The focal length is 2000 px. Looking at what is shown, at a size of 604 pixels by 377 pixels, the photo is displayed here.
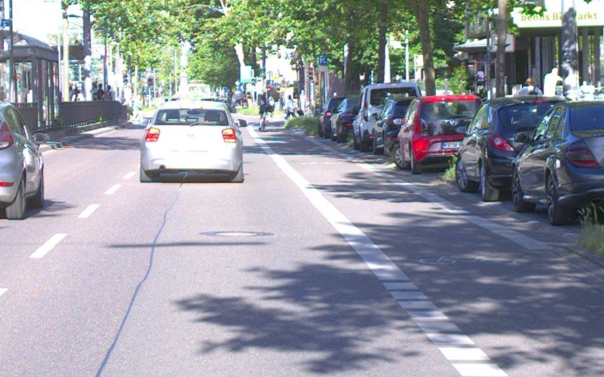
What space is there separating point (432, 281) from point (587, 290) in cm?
129

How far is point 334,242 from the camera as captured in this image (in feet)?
65.1

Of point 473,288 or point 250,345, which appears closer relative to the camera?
point 250,345

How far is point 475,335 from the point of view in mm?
12616

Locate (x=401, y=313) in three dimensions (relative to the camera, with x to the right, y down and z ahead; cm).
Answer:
(69, 86, 1382)

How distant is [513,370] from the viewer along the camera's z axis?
1104 centimetres

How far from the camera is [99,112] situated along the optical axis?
77.8 m

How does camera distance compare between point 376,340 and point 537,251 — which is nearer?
point 376,340

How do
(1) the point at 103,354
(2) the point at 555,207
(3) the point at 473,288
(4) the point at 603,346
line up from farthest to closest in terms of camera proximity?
(2) the point at 555,207, (3) the point at 473,288, (4) the point at 603,346, (1) the point at 103,354

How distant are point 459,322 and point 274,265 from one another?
13.8ft

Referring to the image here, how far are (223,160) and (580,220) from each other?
36.9ft

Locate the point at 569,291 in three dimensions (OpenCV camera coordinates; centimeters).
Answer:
(208, 79, 1558)

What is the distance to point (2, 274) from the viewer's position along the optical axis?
16078 millimetres

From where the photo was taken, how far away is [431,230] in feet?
72.4

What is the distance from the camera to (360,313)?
13767 mm

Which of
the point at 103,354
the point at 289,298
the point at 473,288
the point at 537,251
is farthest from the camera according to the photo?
the point at 537,251

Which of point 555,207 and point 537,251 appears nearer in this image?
point 537,251

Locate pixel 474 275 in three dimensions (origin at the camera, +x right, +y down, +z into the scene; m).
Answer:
(1.44, 0.73, 16.81)

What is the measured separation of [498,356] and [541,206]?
46.3 ft

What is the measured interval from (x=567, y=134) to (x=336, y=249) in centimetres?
543

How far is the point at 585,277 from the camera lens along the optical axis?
16.6 meters

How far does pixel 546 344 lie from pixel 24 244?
8.24 meters

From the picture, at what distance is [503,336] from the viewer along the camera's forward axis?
41.3 feet
